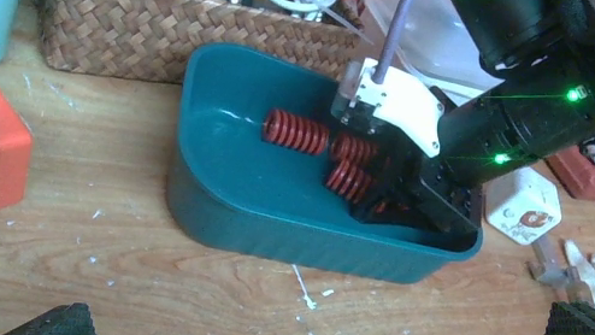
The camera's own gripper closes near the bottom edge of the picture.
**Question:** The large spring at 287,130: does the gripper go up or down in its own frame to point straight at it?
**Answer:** Move the gripper down.

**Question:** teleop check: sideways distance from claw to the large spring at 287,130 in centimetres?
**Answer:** Estimate: 2.8 centimetres left.

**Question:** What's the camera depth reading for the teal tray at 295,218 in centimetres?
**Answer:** 28.0 centimetres or so.

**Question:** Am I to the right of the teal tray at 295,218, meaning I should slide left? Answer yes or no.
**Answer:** yes

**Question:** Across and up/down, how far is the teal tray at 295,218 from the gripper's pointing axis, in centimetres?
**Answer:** The gripper should go 1.4 centimetres left and 8.0 centimetres down.

